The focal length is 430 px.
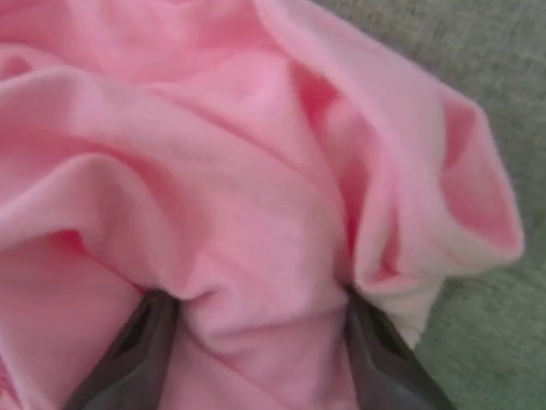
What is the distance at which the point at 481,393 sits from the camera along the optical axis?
8.9 cm

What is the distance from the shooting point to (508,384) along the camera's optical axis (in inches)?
3.42

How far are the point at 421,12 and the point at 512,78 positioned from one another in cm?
2.3

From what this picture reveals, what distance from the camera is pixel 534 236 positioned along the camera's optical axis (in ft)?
0.28

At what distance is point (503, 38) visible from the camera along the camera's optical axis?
89 millimetres

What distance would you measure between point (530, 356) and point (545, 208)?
30 mm

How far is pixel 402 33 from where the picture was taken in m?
0.10

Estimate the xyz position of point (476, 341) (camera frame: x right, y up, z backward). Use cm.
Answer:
(4.3, -2.9, -8.9)

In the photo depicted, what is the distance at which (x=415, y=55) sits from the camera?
0.311 ft

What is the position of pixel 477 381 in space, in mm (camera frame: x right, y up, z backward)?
(43, -37, -89)

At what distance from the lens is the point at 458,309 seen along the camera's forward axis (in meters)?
0.09

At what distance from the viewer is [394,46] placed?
0.317 ft
